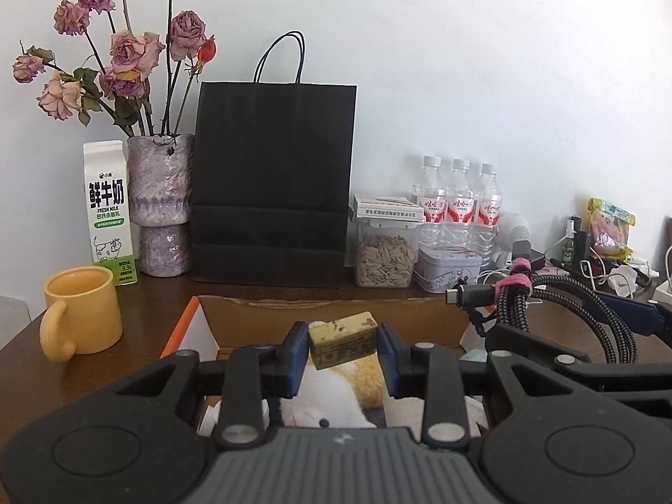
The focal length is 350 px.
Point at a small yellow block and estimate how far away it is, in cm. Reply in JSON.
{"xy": [344, 338], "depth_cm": 13.9}
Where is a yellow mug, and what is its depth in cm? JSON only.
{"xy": [82, 311], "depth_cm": 30.2}
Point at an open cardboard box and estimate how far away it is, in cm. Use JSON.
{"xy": [342, 307], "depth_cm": 37.3}
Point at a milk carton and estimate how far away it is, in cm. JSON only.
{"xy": [108, 212], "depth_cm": 46.0}
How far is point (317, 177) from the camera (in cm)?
53.8
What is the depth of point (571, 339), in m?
0.435
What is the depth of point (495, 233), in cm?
67.8
